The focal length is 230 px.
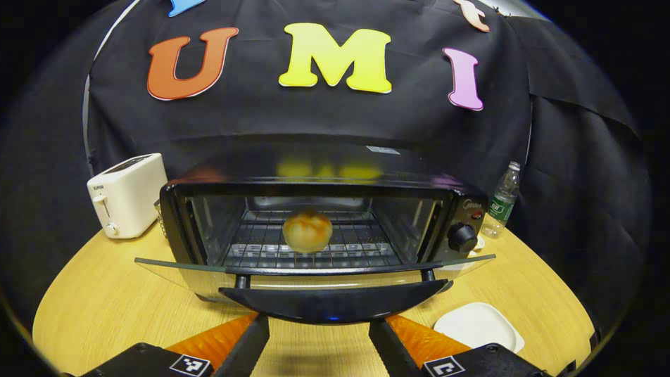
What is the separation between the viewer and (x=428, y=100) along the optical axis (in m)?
0.59

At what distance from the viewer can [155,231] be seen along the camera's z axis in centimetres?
34.0

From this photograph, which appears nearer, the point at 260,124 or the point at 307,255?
the point at 307,255

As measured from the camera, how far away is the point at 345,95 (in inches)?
22.12

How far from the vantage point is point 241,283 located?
108 mm

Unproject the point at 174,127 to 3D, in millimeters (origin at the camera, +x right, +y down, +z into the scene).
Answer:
(-441, -214, 494)

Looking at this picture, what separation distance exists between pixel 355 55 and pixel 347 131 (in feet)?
0.88

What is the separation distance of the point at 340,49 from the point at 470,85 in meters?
0.44

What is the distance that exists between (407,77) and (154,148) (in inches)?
30.35

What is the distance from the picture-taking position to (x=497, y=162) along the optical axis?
0.69 meters

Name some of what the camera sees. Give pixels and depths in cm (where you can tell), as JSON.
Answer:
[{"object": "white toaster", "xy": [127, 195]}, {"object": "water bottle", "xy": [503, 200]}, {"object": "black electric oven", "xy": [314, 196], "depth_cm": 17.2}, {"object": "round golden bun", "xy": [307, 231], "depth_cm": 25.8}]

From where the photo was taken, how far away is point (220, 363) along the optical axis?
0.06 metres

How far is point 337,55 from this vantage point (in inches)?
20.69

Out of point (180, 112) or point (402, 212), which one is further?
point (180, 112)

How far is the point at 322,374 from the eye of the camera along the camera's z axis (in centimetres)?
14.6

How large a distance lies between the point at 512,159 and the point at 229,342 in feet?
3.26

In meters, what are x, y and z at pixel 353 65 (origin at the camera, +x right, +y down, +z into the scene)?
(0.055, -0.396, 0.540)

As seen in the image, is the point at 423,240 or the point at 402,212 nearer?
the point at 423,240
